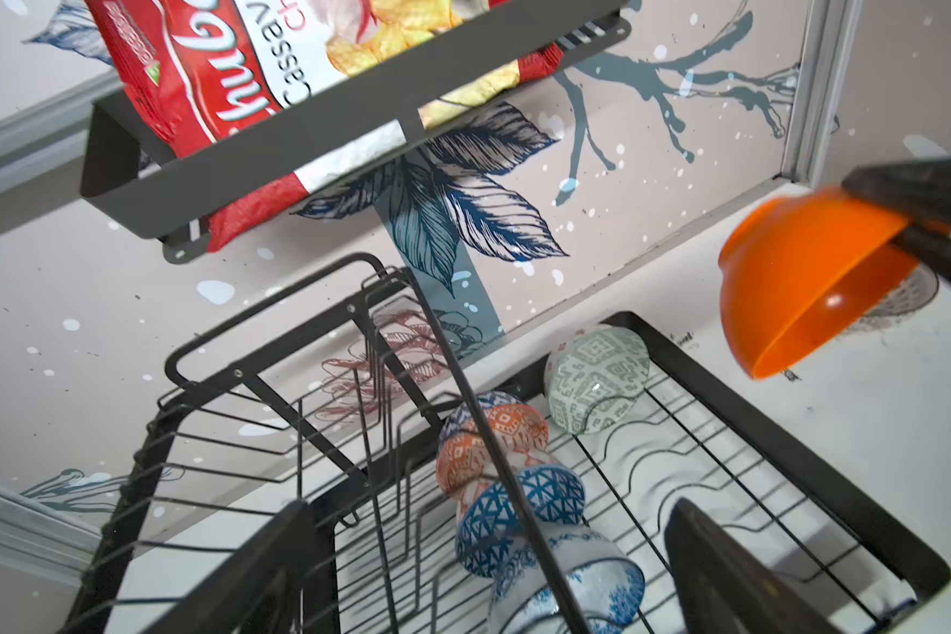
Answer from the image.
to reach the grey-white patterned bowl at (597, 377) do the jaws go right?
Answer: yes
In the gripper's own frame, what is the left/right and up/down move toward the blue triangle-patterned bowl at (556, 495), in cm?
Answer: right by 5.9cm and down by 17.0cm
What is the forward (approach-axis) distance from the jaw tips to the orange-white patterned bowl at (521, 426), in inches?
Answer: roughly 7.6in
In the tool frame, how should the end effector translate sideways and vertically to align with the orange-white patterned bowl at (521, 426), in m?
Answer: right by 0.037m and down by 0.155m
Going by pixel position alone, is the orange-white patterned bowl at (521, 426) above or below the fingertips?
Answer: above
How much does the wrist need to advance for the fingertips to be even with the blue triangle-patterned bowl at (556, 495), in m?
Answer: roughly 0.137m
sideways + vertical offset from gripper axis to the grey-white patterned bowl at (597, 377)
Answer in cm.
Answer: right by 13.4cm and down by 17.1cm
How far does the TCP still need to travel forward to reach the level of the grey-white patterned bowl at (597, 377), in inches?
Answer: roughly 11.1in
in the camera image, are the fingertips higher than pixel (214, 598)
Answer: yes
